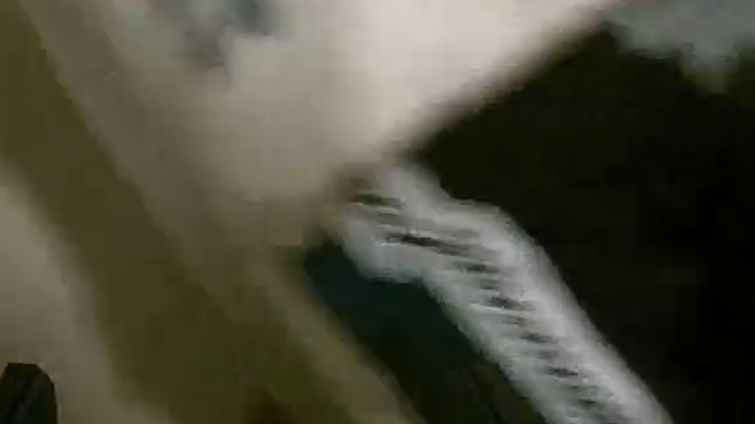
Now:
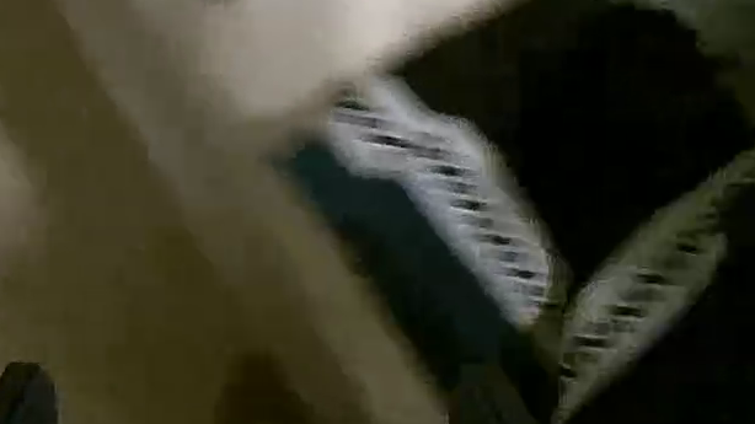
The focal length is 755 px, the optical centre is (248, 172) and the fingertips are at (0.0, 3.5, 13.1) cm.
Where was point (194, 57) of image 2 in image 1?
[189, 140]
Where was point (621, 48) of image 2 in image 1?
[663, 111]
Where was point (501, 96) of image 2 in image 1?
[531, 176]
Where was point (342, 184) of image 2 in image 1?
[359, 288]
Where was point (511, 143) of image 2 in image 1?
[545, 232]
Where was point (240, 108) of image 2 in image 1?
[244, 197]
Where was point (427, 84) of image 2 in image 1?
[450, 167]
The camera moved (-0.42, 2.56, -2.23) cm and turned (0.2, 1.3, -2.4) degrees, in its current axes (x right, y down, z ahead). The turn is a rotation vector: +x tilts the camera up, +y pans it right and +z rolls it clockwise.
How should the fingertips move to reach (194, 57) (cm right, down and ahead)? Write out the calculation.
Same point in image 1: (189, 140)
Lens distortion: small
Without the rotation = (189, 140) rotated by (-0.2, -1.3, 2.4) degrees = (173, 140)
Parallax in y = 140 − 57 = 83 px
Pixels from centre = 140 − 172 = -32 px
Depth = (focal length × move down − pixels from centre × move ahead) / parallax = (755 × 2.56 − (-32) × (-2.23)) / 83 = (1932.8 − 71.36) / 83 = 1861.44 / 83 = 22.4 cm
Right of the camera = (x − centre x) × depth / focal length = (194 − 248) × 22.4 / 755 = -1.6 cm
Down from the camera = (y − centre y) × depth / focal length = (57 − 172) × 22.4 / 755 = -3.4 cm
Offset = (right, down, depth) − fingertips = (-1.6, -3.4, 22.4) − (0.0, 3.5, 13.1) = (-1.6, -6.9, 9.3) cm
Would closing now pinch that exact spot? no
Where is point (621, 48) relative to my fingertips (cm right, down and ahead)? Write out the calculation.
Same point in image 1: (663, 111)
Lens distortion: too large to triangulate
Estimated depth ≈ 20.0 cm
Right of the camera ≈ 10.9 cm
Down from the camera ≈ -3.6 cm
Offset = (right, down, depth) − fingertips = (10.9, -3.6, 20.0) − (0.0, 3.5, 13.1) = (10.9, -7.1, 6.9) cm
Would closing now pinch that exact spot? no
